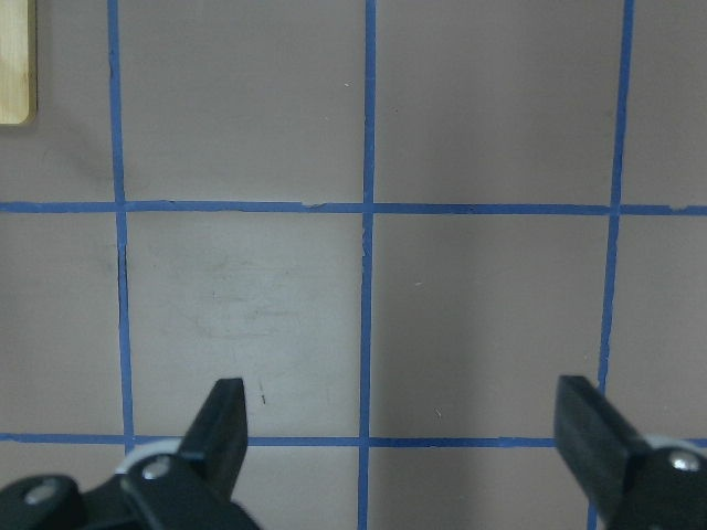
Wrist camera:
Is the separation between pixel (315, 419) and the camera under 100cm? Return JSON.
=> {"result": true}
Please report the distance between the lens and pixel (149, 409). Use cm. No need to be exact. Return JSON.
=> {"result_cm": 52}
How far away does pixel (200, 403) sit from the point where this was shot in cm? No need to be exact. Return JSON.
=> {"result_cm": 52}
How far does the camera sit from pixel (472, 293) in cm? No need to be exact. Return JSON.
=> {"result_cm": 51}
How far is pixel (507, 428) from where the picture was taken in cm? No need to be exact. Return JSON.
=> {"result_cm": 52}
